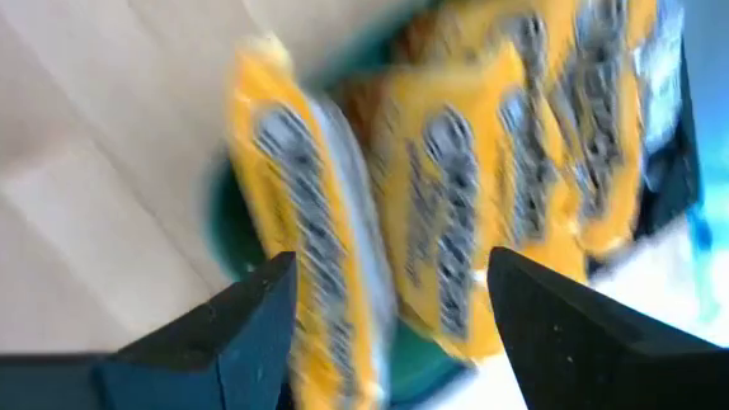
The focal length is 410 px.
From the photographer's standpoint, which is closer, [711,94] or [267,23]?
[267,23]

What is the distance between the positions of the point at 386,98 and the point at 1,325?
0.687ft

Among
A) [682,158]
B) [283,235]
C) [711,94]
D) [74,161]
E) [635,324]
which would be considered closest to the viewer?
[635,324]

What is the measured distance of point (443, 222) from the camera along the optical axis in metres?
0.16

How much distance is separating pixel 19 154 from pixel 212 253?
9.7cm

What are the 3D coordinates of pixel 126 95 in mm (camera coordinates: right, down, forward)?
(-110, -51, 187)

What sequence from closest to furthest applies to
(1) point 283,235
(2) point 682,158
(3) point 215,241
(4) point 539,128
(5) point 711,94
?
(1) point 283,235
(4) point 539,128
(3) point 215,241
(2) point 682,158
(5) point 711,94

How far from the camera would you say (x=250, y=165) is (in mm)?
119

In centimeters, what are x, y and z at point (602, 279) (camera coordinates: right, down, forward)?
(20.3, 6.4, 35.7)

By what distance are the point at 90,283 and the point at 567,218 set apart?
22.7 centimetres

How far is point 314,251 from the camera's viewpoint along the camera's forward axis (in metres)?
0.14

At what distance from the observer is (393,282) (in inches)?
7.20

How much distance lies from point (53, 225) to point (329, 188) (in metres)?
0.15

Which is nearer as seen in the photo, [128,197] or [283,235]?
[283,235]

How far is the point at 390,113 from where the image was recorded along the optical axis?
0.547 feet

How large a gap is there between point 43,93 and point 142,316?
0.386ft

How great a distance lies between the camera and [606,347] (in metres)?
0.07

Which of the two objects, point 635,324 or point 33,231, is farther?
point 33,231

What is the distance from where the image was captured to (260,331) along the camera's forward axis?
73mm

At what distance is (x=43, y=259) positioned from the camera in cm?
19.0

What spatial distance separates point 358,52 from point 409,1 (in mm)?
41

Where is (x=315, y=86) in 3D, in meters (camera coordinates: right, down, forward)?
(-0.026, -0.063, 0.221)

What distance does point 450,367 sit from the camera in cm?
31.4
